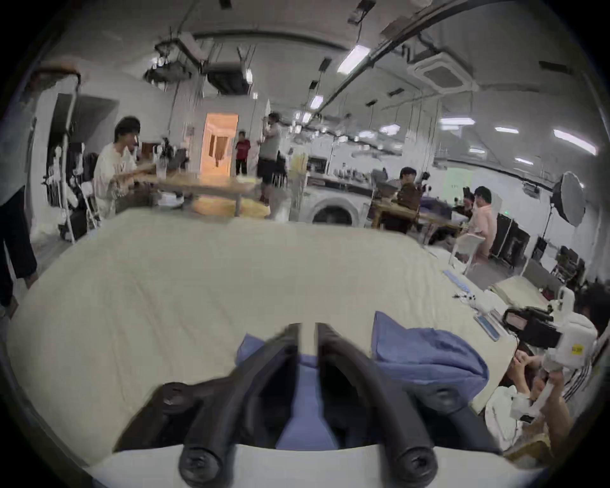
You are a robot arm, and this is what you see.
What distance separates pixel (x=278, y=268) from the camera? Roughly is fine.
Approximately 57 cm.
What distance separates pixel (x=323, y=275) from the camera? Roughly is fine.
Approximately 58 cm.
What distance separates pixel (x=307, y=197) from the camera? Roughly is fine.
Approximately 134 cm.
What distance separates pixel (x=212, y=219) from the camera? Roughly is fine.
Approximately 85 cm.
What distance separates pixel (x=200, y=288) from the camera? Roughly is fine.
Approximately 40 cm.
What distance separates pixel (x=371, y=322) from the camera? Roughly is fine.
Approximately 42 cm.
